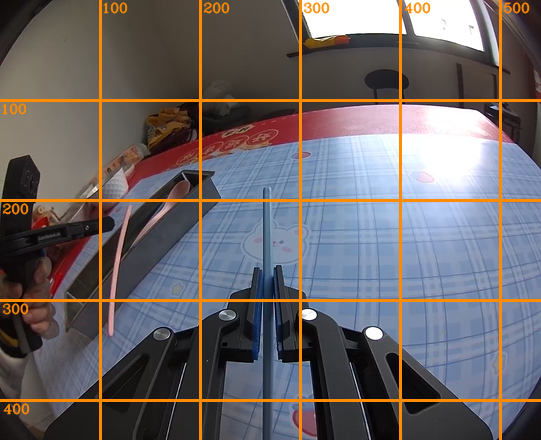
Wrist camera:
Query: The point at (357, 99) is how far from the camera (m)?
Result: approx. 0.945 m
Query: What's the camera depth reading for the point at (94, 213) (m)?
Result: approx. 0.484 m
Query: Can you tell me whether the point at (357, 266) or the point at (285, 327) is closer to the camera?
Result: the point at (285, 327)
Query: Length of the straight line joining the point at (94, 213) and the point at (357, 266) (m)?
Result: approx. 0.693 m
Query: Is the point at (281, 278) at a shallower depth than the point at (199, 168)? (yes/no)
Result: yes
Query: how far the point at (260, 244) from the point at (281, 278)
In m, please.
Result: approx. 0.096 m
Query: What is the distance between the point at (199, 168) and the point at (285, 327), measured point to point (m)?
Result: approx. 0.400 m
